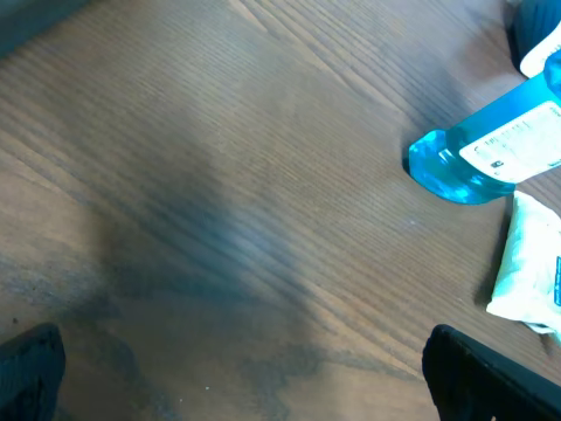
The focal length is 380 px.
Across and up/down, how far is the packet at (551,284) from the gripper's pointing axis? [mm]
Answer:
203 millimeters right, then 79 millimeters down
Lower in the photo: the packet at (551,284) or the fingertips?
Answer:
the fingertips
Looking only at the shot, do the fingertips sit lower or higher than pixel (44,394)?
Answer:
higher
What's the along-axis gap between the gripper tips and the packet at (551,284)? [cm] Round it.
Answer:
about 13 centimeters
